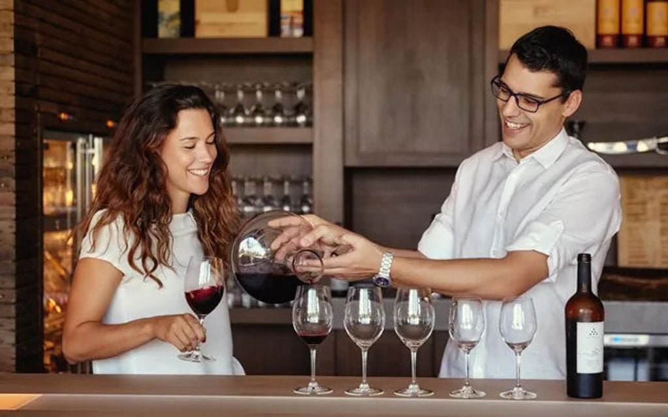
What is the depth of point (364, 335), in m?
1.904
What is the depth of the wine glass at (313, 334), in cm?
191.1
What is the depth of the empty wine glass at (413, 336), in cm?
191.0
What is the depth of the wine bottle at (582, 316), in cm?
190.3
